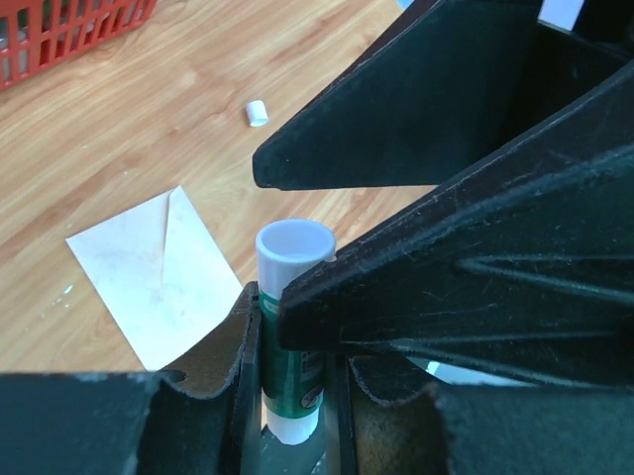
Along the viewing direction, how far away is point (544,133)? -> Approximately 6.8 centimetres
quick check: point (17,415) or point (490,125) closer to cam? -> Point (17,415)
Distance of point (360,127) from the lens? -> Approximately 12.5 centimetres
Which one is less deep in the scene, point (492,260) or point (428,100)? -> Point (492,260)
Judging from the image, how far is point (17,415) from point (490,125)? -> Approximately 13.8 centimetres
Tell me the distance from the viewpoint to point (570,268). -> Approximately 7.5 centimetres
